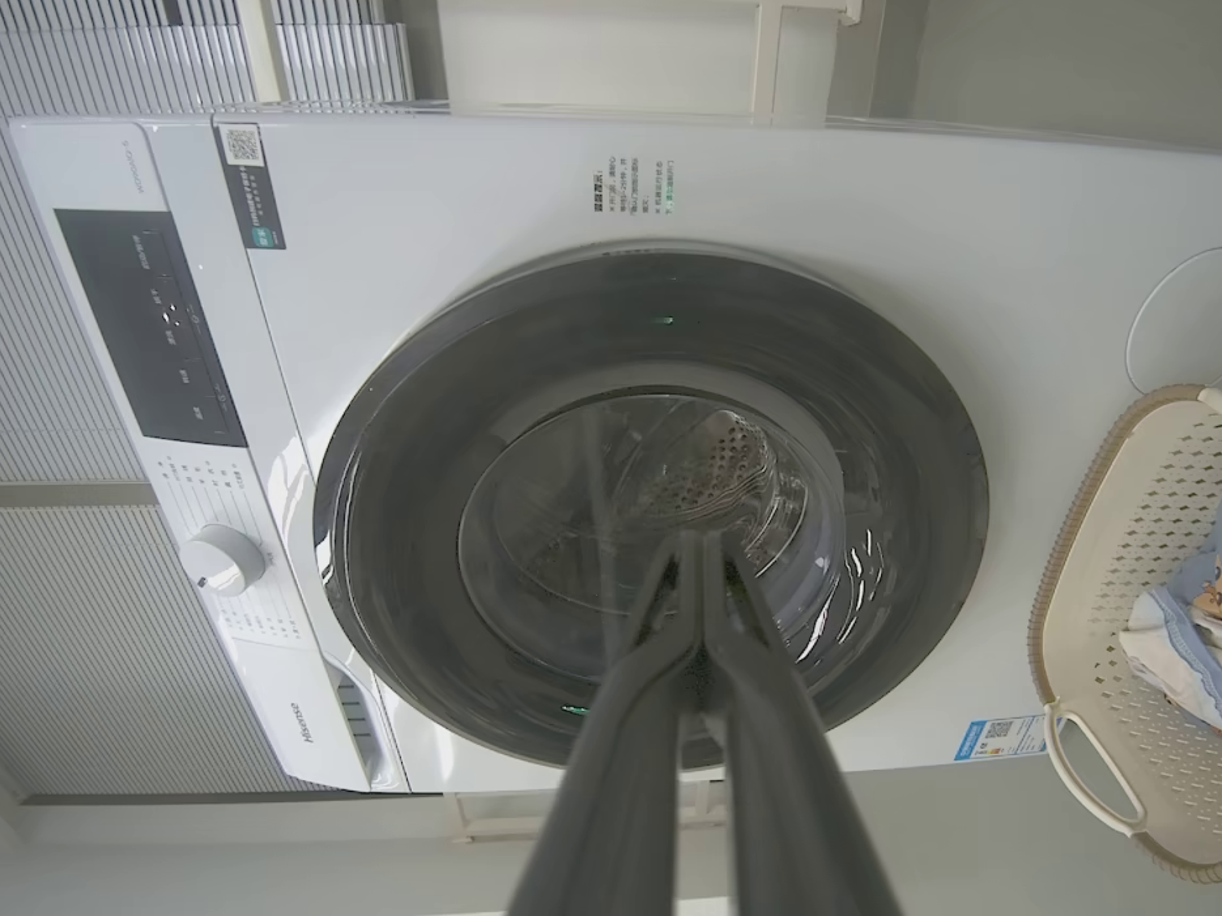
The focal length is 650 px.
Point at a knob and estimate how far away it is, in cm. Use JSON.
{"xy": [222, 561], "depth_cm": 47.0}
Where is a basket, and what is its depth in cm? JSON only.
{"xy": [1204, 822], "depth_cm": 42.6}
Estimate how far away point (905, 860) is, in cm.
112.5
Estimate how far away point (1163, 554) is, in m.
0.50
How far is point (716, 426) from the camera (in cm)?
49.4
